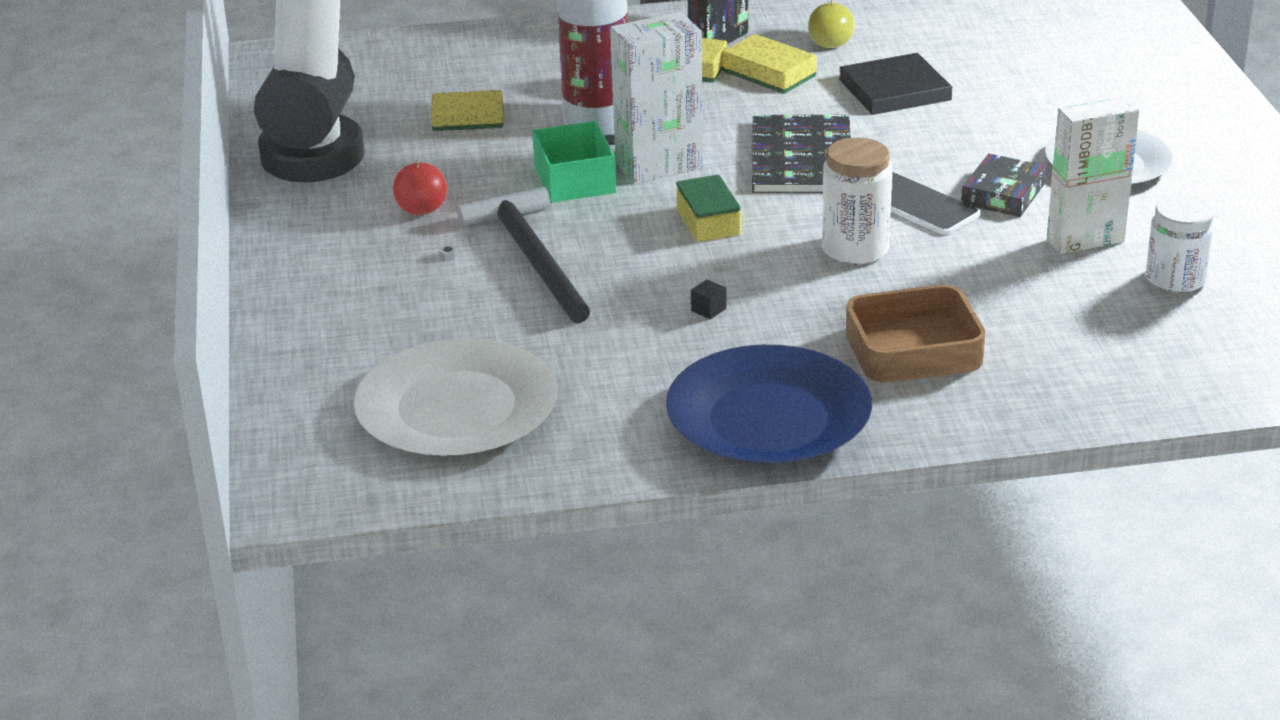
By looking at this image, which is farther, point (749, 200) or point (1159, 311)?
point (749, 200)

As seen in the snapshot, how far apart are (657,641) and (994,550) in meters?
0.536

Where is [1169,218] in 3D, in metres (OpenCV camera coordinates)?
(0.588, -0.157, 2.433)

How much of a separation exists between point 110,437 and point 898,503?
127.5cm

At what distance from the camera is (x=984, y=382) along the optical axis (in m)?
2.343

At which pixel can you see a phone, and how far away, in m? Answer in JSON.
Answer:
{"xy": [929, 206], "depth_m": 2.640}

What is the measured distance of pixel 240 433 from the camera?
2.302 metres

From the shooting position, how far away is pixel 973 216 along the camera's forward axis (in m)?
2.620

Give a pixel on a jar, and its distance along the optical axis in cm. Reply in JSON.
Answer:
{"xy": [856, 200], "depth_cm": 249.4}

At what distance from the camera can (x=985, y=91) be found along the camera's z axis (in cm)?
290.3

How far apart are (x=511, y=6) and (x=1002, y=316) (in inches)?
103.92

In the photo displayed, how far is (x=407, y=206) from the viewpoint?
2.645 meters

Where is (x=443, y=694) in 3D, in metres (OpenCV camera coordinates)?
(-0.272, 0.462, 3.028)

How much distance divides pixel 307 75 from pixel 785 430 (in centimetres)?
81.3

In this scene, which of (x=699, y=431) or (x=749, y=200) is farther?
(x=749, y=200)

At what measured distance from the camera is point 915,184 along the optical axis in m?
2.685

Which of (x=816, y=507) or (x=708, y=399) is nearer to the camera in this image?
(x=708, y=399)

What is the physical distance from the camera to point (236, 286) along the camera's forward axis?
2546 millimetres

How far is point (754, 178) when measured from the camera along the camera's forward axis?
106.28 inches
